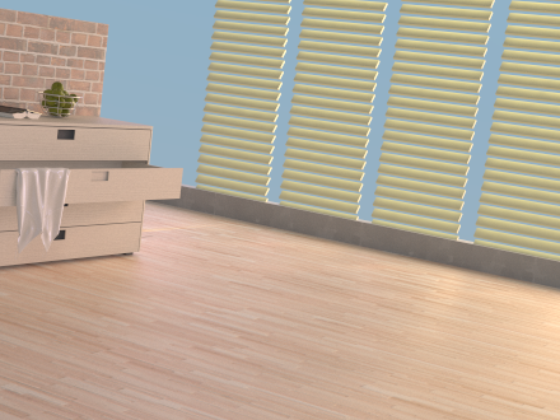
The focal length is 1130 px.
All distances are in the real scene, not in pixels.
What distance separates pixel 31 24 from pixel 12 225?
104cm

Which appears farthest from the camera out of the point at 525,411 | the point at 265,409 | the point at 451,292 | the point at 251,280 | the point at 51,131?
the point at 451,292

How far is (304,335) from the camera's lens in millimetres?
4118

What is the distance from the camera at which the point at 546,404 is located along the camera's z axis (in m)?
3.59

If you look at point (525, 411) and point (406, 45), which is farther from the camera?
point (406, 45)

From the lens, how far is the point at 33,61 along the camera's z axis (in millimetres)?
5180

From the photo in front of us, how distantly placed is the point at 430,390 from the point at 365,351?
1.46ft

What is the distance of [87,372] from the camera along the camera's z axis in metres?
3.30

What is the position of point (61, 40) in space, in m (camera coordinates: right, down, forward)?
(-1.02, -0.79, 5.31)

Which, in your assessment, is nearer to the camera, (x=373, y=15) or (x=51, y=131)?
(x=51, y=131)

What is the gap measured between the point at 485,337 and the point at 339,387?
117cm

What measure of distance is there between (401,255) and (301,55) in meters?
1.35

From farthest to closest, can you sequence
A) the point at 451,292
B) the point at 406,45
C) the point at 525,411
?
the point at 406,45 → the point at 451,292 → the point at 525,411

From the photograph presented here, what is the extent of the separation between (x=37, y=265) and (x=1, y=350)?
1.40 m

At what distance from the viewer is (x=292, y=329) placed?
13.8 ft

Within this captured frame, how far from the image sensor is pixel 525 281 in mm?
5966

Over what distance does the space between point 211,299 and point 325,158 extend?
2.30 metres

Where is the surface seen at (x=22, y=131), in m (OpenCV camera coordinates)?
(-1.04, -0.31, 4.56)

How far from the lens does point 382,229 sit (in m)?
6.44

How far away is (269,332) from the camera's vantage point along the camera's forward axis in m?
4.09

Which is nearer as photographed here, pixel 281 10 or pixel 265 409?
pixel 265 409

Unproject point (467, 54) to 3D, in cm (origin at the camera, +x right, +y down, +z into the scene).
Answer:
(102, -84, 615)

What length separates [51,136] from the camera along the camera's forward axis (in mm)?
4707
